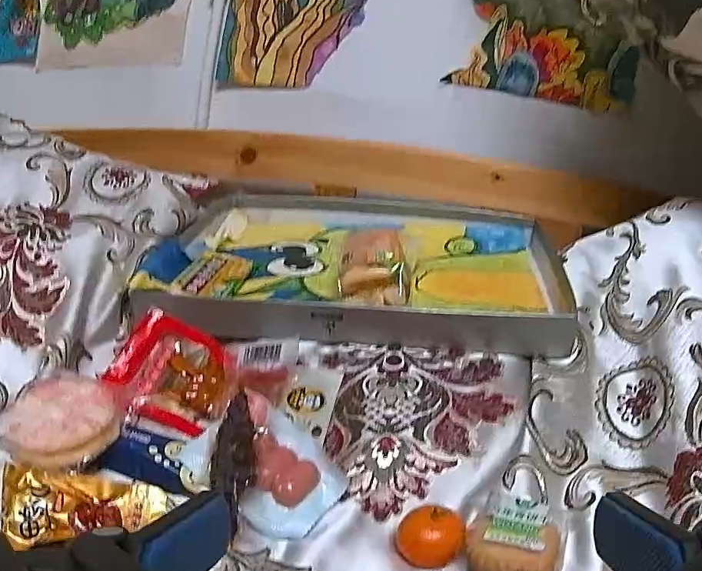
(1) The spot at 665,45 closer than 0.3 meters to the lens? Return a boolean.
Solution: false
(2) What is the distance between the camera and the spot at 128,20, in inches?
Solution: 27.7 inches
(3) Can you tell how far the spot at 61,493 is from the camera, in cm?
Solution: 27.9 centimeters
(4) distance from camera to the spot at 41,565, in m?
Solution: 0.074 meters
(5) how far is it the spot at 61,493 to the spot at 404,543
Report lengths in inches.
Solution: 7.7 inches
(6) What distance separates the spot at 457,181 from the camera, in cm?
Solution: 62.2 centimeters
